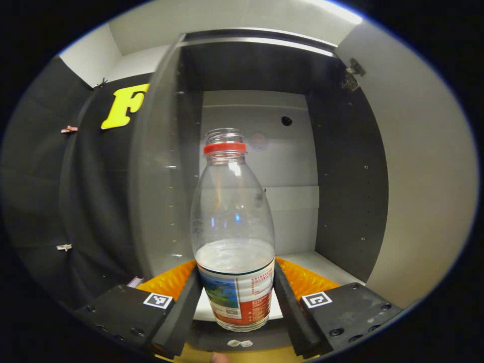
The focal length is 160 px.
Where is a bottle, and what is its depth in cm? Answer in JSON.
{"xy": [234, 237], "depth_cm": 9.3}
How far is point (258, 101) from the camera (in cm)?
48.2
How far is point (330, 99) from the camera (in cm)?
32.4
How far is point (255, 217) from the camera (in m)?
0.099
